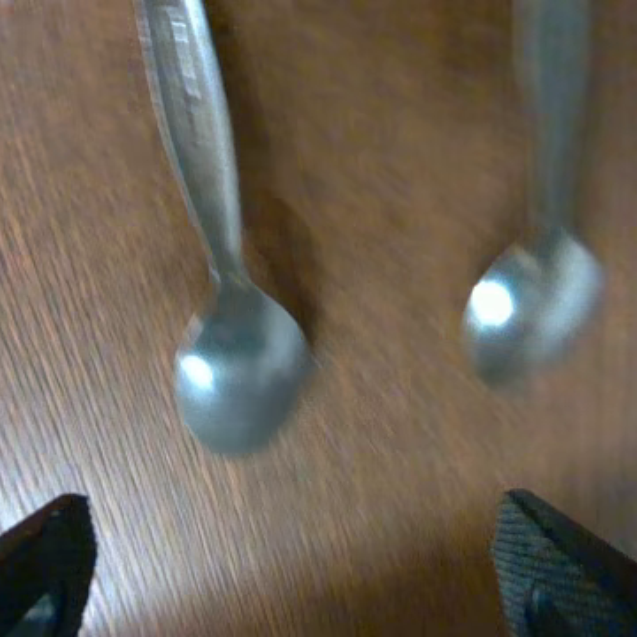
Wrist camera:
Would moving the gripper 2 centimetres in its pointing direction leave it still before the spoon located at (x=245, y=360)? Yes
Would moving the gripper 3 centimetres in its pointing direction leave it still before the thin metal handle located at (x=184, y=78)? Yes
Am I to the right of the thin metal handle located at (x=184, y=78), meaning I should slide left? Yes
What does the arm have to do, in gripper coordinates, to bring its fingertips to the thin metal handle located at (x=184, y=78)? Left 2.2 centimetres, up 6.5 centimetres and forward 5.2 centimetres
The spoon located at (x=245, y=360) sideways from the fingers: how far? Left 1.1 centimetres
